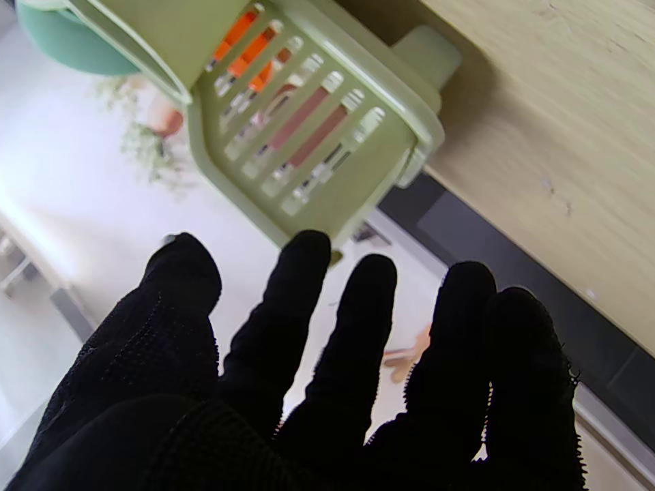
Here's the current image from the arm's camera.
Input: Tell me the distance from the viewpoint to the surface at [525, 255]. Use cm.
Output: Close to 62.4 centimeters.
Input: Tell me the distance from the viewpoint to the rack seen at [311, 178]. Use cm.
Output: Close to 27.6 centimeters.
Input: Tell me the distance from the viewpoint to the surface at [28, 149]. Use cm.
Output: 82.4 centimeters from the camera.
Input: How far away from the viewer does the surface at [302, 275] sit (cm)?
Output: Around 12.6 centimeters.
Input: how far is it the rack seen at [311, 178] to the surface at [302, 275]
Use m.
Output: Approximately 0.161 meters.
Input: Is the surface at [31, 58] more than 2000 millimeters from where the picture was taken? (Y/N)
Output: N
